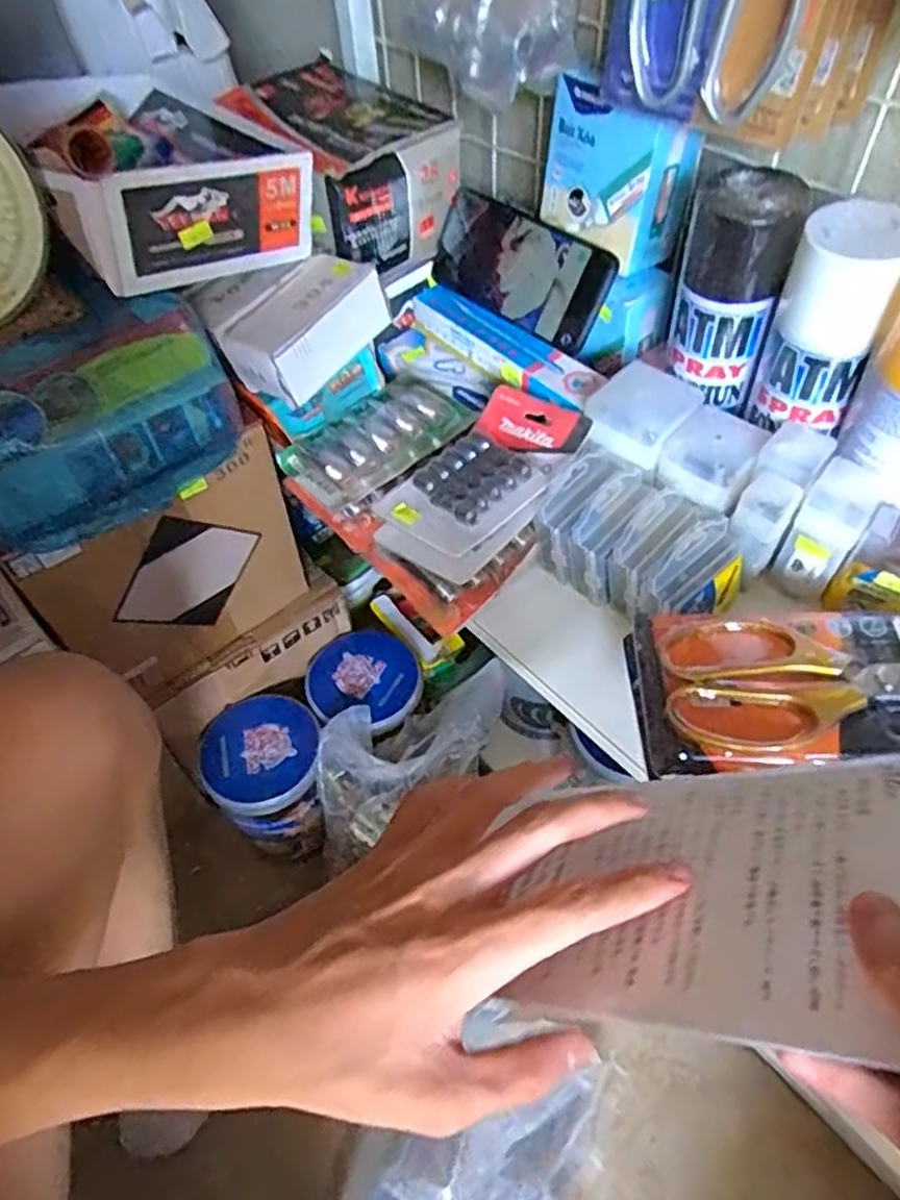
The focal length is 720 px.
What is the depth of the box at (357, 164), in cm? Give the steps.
Edge pixels: (217, 101), (449, 208)
True size ≈ 21.9 cm
Size in the image = √((449 − 217)² + (208 − 101)²) = 255 px
Distance from the camera = focal length × true size ÷ size in the image = 720 × 21.9 ÷ 255 = 61.8 cm
